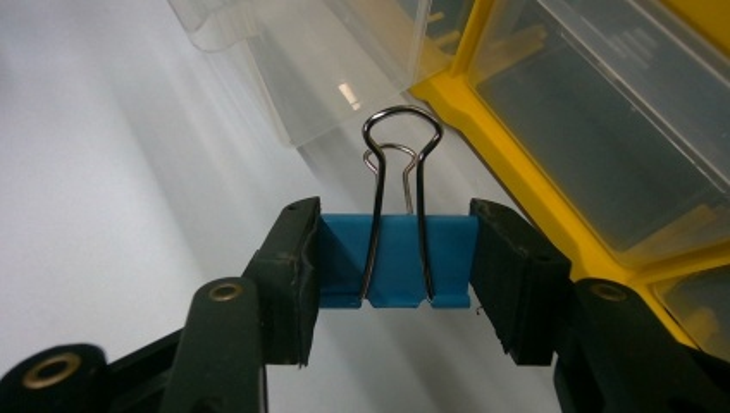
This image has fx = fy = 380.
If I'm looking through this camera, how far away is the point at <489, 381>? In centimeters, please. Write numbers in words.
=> Sixteen centimetres
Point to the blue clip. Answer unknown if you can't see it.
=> <396, 260>
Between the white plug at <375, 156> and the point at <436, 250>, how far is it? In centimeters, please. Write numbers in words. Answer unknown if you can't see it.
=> unknown
